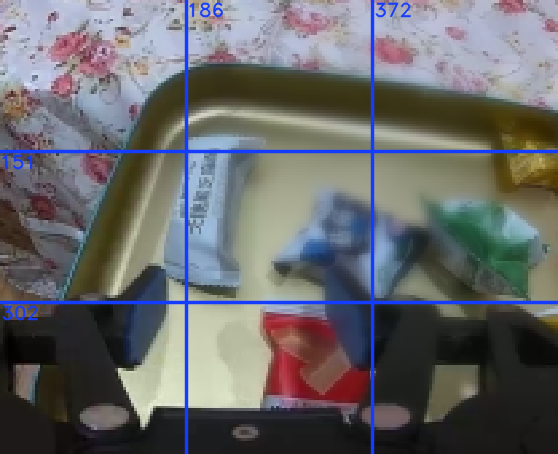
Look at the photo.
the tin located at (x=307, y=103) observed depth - 255 mm.
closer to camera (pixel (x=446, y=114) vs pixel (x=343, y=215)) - Pixel (x=343, y=215).
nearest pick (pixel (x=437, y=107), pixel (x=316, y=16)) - Pixel (x=437, y=107).
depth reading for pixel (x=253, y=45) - 270 mm.
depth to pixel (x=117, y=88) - 256 mm.
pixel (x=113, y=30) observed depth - 274 mm.
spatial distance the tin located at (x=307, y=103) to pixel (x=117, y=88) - 110 mm.
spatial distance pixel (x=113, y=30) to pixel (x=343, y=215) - 193 mm.
